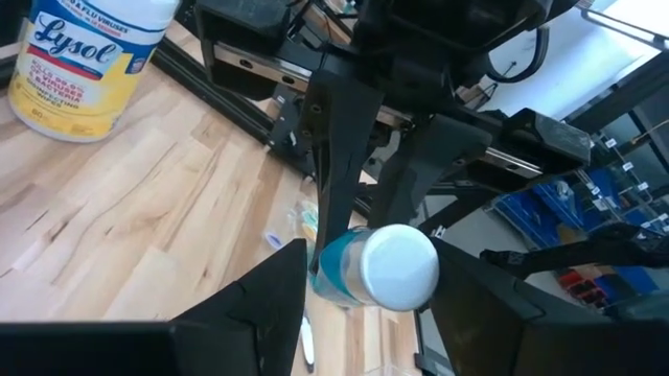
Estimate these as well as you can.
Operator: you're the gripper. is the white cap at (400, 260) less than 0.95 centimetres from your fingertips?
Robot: Nope.
